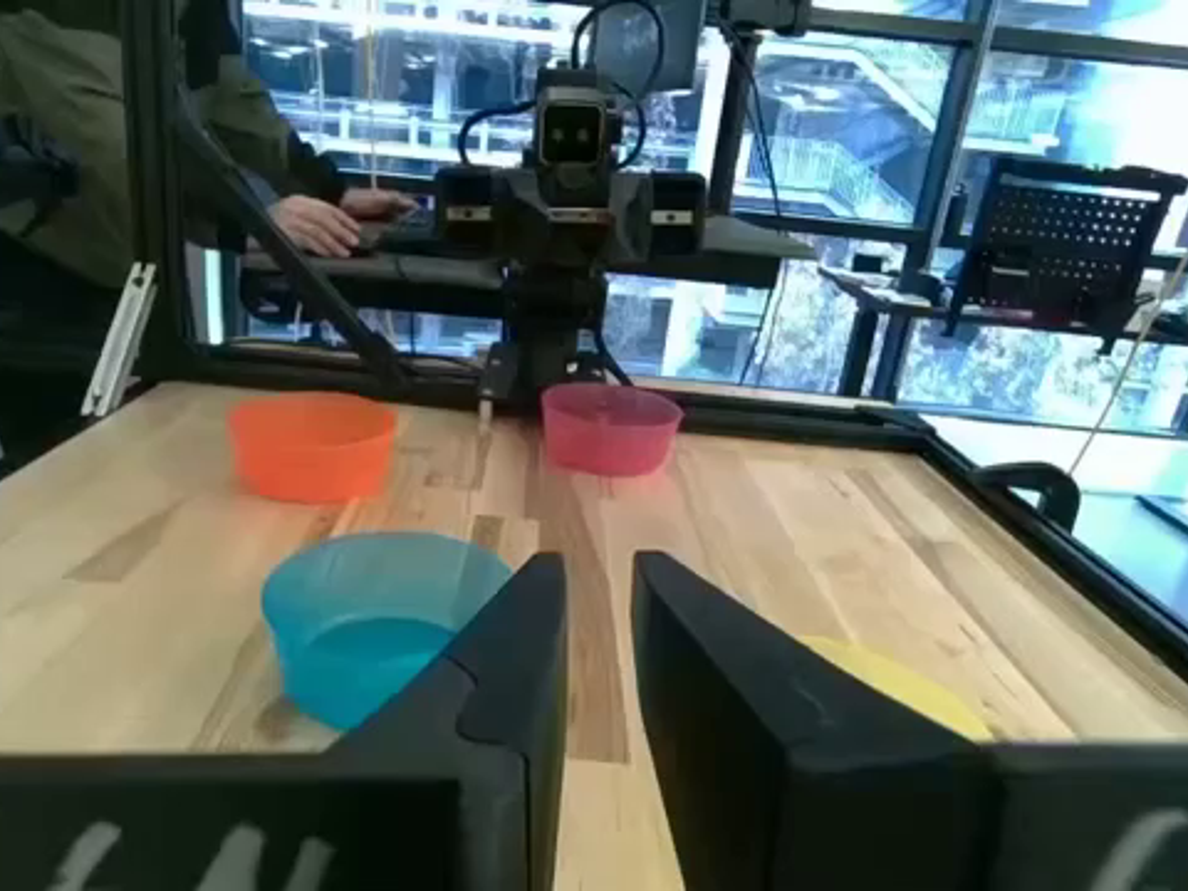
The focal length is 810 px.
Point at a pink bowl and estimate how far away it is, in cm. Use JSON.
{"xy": [607, 421], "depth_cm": 70.3}
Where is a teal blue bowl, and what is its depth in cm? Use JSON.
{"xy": [372, 595], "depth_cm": 41.0}
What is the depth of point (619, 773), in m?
0.339
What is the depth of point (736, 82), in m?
1.462
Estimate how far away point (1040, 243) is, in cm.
223.7
